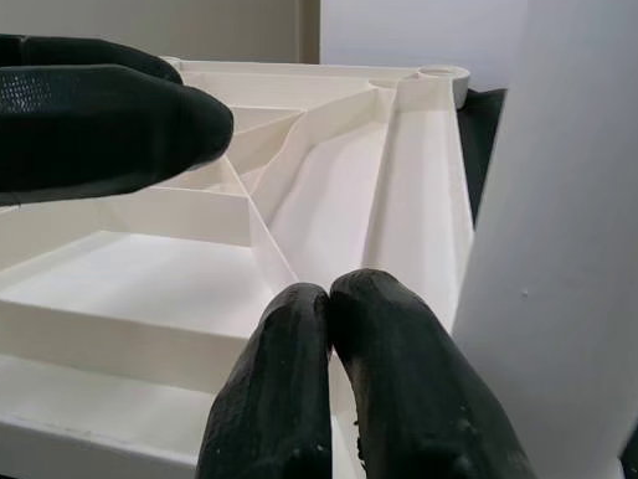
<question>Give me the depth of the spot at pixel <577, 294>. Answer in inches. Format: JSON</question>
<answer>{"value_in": 3.2}</answer>
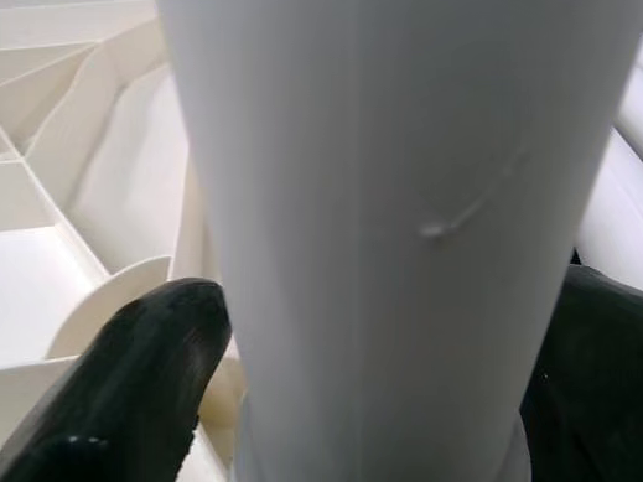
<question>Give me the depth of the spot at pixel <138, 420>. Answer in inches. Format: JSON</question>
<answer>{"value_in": 2.4}</answer>
